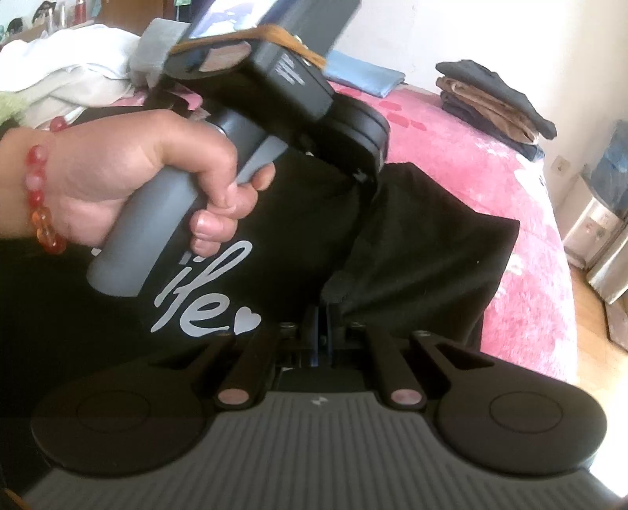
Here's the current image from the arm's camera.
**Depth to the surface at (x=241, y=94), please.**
0.10 m

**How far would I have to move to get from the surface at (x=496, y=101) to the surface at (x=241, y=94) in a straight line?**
0.56 m

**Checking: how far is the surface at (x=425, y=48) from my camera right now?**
1.13 m

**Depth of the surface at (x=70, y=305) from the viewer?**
0.15 m

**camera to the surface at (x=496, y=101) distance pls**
0.44 m

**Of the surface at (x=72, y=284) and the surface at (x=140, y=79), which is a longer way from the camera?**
The surface at (x=140, y=79)

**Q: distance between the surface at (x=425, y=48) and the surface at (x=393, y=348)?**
1.56 m

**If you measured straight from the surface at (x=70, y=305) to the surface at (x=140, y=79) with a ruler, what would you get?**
0.43 m

